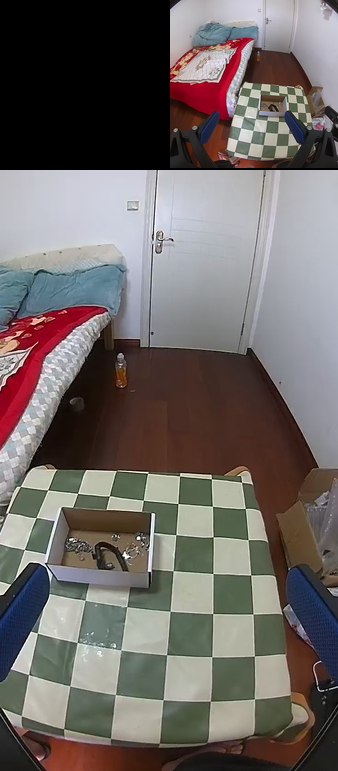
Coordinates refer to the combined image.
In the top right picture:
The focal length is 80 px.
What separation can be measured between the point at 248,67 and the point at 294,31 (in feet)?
5.782

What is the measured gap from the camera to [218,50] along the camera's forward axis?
121.9 centimetres

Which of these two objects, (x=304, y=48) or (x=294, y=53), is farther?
(x=294, y=53)

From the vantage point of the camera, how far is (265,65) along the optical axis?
1.700 m

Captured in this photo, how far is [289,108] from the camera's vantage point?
516mm

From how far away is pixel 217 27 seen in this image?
151.2cm

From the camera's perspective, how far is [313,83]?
1131 mm

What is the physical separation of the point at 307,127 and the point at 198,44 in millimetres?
2164

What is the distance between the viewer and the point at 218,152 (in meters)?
0.573

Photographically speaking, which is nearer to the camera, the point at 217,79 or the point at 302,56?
the point at 217,79

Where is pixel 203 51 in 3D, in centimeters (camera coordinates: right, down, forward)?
(-99.5, -67.5, 126.7)

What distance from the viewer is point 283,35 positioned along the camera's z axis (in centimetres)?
188.9

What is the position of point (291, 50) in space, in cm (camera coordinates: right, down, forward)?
(121.8, -106.8, 218.2)

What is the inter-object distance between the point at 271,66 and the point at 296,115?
133.9cm

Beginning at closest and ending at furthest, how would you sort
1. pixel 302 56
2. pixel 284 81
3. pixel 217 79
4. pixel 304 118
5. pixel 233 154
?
pixel 233 154
pixel 304 118
pixel 217 79
pixel 284 81
pixel 302 56

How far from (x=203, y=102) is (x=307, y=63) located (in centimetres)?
185.6

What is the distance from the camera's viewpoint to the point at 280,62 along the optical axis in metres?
1.840
